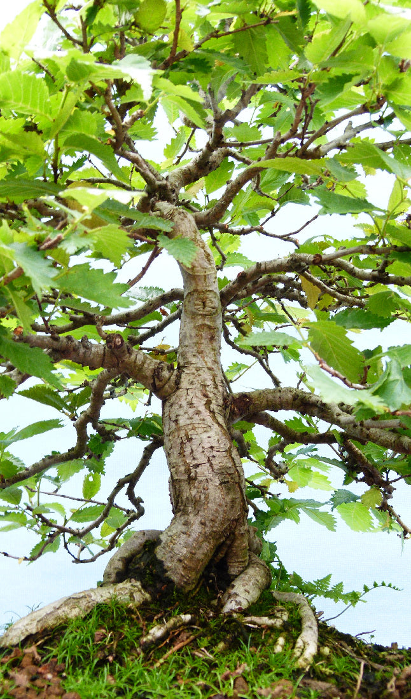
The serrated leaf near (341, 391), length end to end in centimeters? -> It's 4.9 cm long.
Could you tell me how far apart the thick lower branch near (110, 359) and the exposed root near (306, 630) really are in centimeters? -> It's about 26.8 cm.
